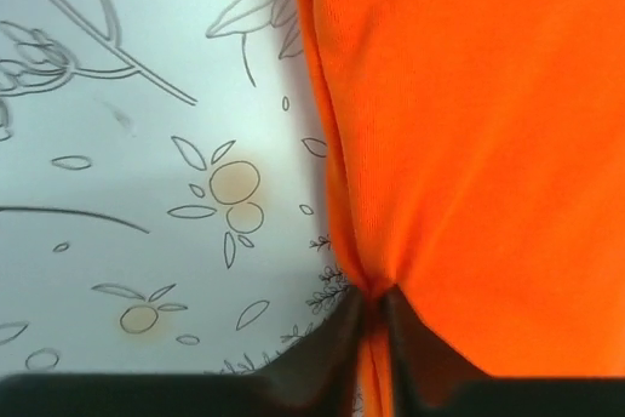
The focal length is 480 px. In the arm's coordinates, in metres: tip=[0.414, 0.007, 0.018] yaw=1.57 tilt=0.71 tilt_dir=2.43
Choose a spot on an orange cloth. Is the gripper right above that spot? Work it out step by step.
Orange cloth: at (542, 104)
Where the gripper would land: (372, 295)
Offset right in the image ≈ 0.065 m
Offset up in the image ≈ 0.056 m
Image right, in the arm's axes = (cos(yaw), sin(yaw)) = (cos(1.57), sin(1.57)) = (0.001, 1.000)
Image up, in the arm's axes = (-sin(yaw), cos(yaw)) = (-1.000, 0.001)
Move = offset right * image right + offset up * image up = 0.065 * (0.001, 1.000) + 0.056 * (-1.000, 0.001) = (-0.056, 0.065) m
New position = tip + move = (0.414, 0.007) + (-0.056, 0.065) = (0.358, 0.072) m
Length of the move = sqrt((-0.056)^2 + 0.065^2) = 0.086 m
Lined up (within 0.02 m)? 0.086 >= 0.02, so no
